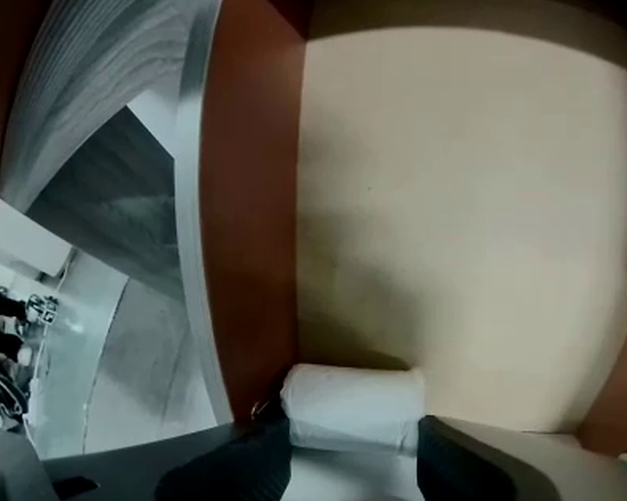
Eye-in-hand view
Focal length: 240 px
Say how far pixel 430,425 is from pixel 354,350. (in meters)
Approximately 0.056 m.
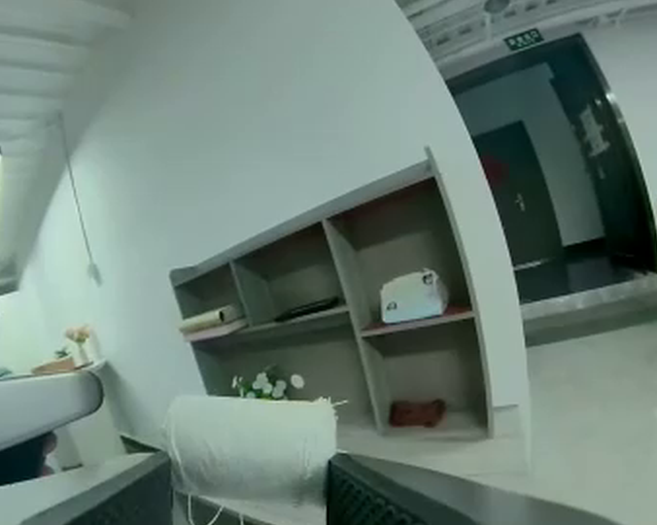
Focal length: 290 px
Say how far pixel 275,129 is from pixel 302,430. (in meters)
Approximately 0.870 m.
